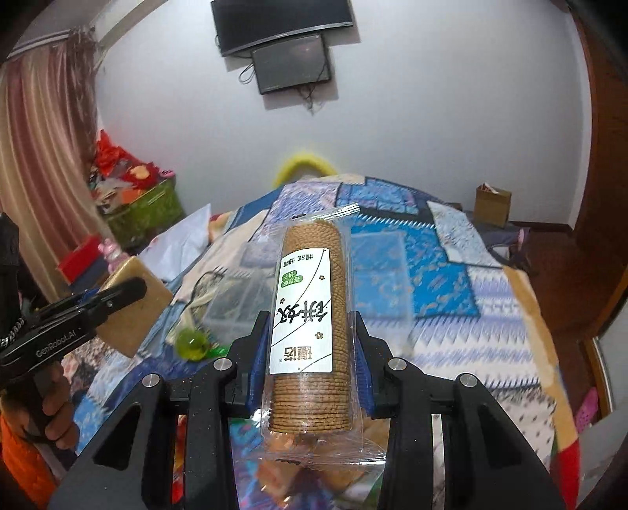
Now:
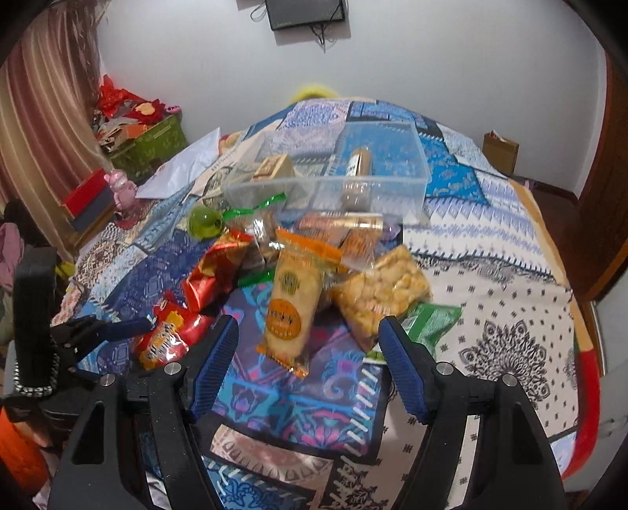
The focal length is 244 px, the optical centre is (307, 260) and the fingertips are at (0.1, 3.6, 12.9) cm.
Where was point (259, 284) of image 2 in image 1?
[245, 424]
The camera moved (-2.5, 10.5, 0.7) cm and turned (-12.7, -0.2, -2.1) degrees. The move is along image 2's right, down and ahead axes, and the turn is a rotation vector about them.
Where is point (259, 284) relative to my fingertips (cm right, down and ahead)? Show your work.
Same point in image 1: (245, 424)
Lens distortion: too large to triangulate
Depth by eye ≈ 25.2 cm
Right of the camera = (x - centre x) * depth / focal length = (259 - 307) * 25.2 / 244 = -5.0 cm
Down from the camera = (y - centre y) * depth / focal length = (284 - 260) * 25.2 / 244 = 2.5 cm
Offset = (right, down, depth) - fingertips = (-5.0, 2.5, 25.2) - (0.1, 3.6, 12.9) = (-5.1, -1.1, 12.3) cm
Is that point where the fingertips would close? no
